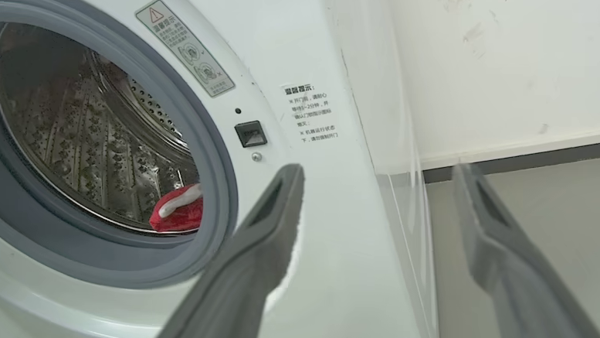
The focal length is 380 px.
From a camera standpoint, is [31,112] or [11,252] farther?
[31,112]

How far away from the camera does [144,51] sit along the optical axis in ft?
1.064

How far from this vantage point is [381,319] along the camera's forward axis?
406 mm

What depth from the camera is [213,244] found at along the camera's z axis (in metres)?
0.423

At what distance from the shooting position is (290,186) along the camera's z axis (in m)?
0.101

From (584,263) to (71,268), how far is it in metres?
0.799

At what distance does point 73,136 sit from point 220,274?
0.751 m

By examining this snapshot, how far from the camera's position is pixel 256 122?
330mm

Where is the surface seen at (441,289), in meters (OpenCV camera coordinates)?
(0.270, 0.233, 0.701)

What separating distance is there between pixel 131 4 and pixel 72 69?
52.1cm

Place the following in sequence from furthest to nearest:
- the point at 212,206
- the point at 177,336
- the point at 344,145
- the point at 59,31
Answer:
the point at 212,206, the point at 59,31, the point at 344,145, the point at 177,336

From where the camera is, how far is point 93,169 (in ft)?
2.430

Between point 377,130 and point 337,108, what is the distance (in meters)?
0.081

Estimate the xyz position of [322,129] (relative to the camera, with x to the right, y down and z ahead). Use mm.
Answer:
(18, -31, 296)

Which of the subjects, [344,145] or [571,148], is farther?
[571,148]

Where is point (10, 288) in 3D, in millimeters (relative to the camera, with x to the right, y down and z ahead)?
(-370, 153, 556)

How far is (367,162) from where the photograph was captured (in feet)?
0.995

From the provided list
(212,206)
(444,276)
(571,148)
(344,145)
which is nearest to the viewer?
(344,145)

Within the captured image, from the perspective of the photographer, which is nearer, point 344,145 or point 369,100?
point 344,145

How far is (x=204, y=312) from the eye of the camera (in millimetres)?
72

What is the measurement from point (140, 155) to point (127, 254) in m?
0.352

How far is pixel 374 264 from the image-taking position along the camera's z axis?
1.190 ft

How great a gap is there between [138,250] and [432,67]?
2.216 ft
